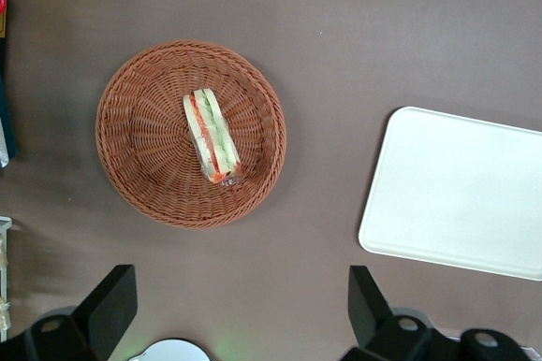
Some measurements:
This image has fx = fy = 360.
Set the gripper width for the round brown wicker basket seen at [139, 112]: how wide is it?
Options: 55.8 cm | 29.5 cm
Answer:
29.5 cm
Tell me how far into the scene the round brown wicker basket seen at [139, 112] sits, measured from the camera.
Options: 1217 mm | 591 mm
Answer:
591 mm
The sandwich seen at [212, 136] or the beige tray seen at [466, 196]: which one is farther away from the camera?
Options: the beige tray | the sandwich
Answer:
the beige tray
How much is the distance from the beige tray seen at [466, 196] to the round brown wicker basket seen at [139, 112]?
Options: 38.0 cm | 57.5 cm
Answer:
57.5 cm
